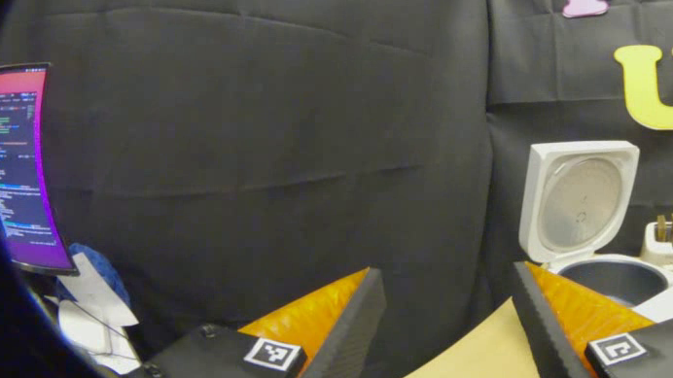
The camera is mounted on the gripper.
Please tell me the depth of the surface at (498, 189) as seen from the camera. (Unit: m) 1.16 m
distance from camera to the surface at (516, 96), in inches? 41 in
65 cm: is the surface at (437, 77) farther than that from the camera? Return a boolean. true
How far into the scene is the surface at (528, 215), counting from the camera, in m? 0.49 m
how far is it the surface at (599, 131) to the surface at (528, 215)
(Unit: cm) 66 cm
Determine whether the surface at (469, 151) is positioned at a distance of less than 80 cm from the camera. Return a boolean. false
